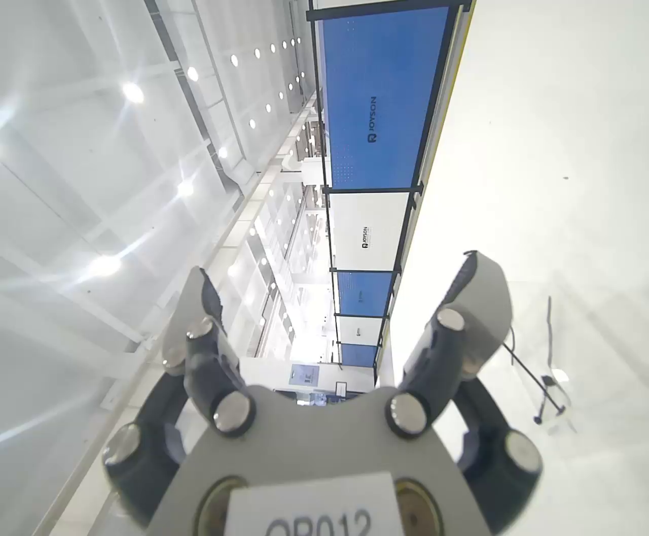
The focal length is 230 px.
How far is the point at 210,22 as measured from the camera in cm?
367.7

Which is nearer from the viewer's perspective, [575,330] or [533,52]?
[575,330]

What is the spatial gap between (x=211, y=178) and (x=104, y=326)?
251.3cm

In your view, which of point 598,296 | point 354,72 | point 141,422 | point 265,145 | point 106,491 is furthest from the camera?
point 265,145

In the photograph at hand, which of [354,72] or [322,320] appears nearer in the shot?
[354,72]

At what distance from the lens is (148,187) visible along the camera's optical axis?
2.96m

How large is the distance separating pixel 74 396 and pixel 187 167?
306.3 centimetres

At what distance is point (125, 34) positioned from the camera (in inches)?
104.92

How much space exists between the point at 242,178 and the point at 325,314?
147.21 inches

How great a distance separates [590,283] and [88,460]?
4.15 m

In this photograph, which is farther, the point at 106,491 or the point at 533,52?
the point at 106,491

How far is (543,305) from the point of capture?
17.9 centimetres

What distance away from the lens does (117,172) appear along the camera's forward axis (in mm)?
2646

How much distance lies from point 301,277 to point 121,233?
12.085 ft

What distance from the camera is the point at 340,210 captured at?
92.74 inches

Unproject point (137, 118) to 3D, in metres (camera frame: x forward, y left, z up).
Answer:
(2.817, 2.525, 1.653)

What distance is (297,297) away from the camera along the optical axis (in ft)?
19.61

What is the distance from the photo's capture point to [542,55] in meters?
0.17

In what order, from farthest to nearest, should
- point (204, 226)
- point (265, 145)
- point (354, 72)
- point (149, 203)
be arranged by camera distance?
point (265, 145), point (204, 226), point (149, 203), point (354, 72)

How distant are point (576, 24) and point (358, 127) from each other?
74.31 inches

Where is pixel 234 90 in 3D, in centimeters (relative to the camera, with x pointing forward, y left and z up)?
(422.8, 198.2, 301.3)

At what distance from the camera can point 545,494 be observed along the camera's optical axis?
0.551 feet

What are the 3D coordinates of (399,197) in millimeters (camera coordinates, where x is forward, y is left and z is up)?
(2199, -570, 525)
